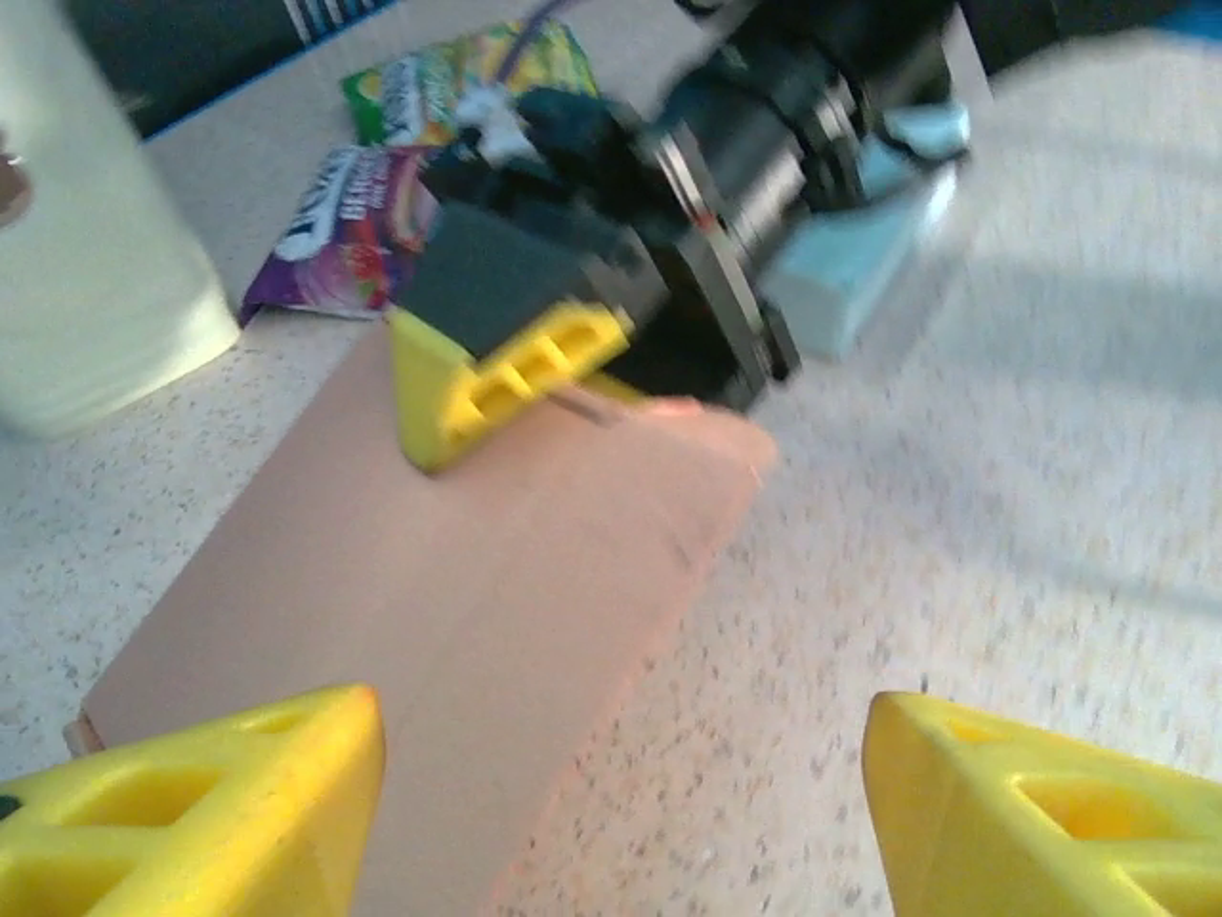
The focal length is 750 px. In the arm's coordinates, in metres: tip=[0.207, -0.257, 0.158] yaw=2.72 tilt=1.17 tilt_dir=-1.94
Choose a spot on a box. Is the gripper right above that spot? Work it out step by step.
Box: at (480, 575)
Where the gripper would land: below the picture
Error right in the picture: about -0.038 m
Error up in the picture: about 0.053 m
Picture right, in the arm's axes = (cos(yaw), sin(yaw)) = (cos(2.72), sin(2.72)) = (-0.912, 0.409)
Picture up, in the arm's axes = (-sin(yaw), cos(yaw)) = (-0.409, -0.912)
Move = error right * picture right + error up * picture up = -0.038 * (-0.912, 0.409) + 0.053 * (-0.409, -0.912) = (0.013, -0.064) m
New position = tip + move = (0.207, -0.257) + (0.013, -0.064) = (0.220, -0.321) m
Length of the move = sqrt(0.013^2 + (-0.064)^2) = 0.065 m
Lined up (within 0.02 m)? 0.065 >= 0.02, so no
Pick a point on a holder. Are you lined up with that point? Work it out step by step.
Holder: at (77, 268)
Where the gripper would land: below the picture
Error right in the picture: about -0.240 m
Error up in the picture: about 0.223 m
Picture right, in the arm's axes = (cos(yaw), sin(yaw)) = (cos(2.72), sin(2.72)) = (-0.912, 0.409)
Picture up, in the arm's axes = (-sin(yaw), cos(yaw)) = (-0.409, -0.912)
Move = error right * picture right + error up * picture up = -0.240 * (-0.912, 0.409) + 0.223 * (-0.409, -0.912) = (0.128, -0.302) m
New position = tip + move = (0.207, -0.257) + (0.128, -0.302) = (0.335, -0.559) m
Length of the move = sqrt(0.128^2 + (-0.302)^2) = 0.328 m
Lined up (within 0.02 m)? 0.328 >= 0.02, so no
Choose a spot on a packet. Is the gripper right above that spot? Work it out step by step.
Packet: at (365, 213)
Where the gripper would land: below the picture
Error right in the picture: about -0.144 m
Error up in the picture: about 0.300 m
Picture right, in the arm's axes = (cos(yaw), sin(yaw)) = (cos(2.72), sin(2.72)) = (-0.912, 0.409)
Picture up, in the arm's axes = (-sin(yaw), cos(yaw)) = (-0.409, -0.912)
Move = error right * picture right + error up * picture up = -0.144 * (-0.912, 0.409) + 0.300 * (-0.409, -0.912) = (0.009, -0.332) m
New position = tip + move = (0.207, -0.257) + (0.009, -0.332) = (0.216, -0.589) m
Length of the move = sqrt(0.009^2 + (-0.332)^2) = 0.332 m
Lined up (within 0.02 m)? 0.332 >= 0.02, so no
